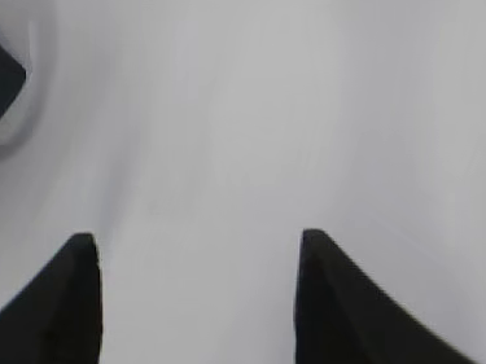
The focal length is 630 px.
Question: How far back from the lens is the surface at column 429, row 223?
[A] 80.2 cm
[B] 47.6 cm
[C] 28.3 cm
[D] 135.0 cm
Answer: [B] 47.6 cm

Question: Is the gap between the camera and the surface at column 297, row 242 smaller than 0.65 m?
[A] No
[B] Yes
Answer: [B] Yes

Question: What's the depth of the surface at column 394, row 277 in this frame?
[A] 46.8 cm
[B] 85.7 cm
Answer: [A] 46.8 cm

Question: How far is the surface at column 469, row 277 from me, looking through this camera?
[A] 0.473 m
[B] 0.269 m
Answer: [A] 0.473 m

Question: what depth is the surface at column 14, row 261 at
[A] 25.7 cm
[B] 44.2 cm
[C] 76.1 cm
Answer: [B] 44.2 cm

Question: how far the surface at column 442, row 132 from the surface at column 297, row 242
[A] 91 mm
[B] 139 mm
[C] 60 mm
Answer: [B] 139 mm

